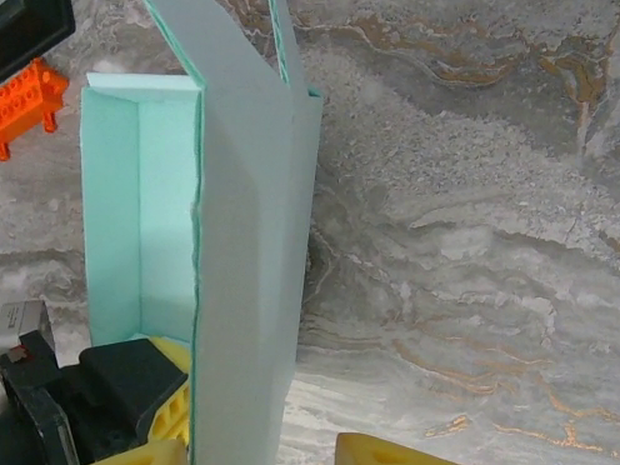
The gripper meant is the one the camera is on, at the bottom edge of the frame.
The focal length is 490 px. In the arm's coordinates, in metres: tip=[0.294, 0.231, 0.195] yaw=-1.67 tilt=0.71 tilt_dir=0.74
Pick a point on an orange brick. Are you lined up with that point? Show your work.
Orange brick: pixel (28, 100)
Going straight down, the gripper lands at: (450, 346)
Error right in the picture ≈ -0.296 m
Error up in the picture ≈ 0.178 m
Picture right, in the arm's axes = (cos(yaw), sin(yaw)) = (cos(-1.67), sin(-1.67)) = (-0.099, -0.995)
Picture up, in the arm's axes = (-sin(yaw), cos(yaw)) = (0.995, -0.099)
Move = error right * picture right + error up * picture up = -0.296 * (-0.099, -0.995) + 0.178 * (0.995, -0.099) = (0.206, 0.277) m
Goal = tip + move = (0.294, 0.231) + (0.206, 0.277) = (0.500, 0.508) m
Distance to move = sqrt(0.206^2 + 0.277^2) = 0.345 m
Lined up (within 0.02 m)? 0.345 >= 0.02, so no
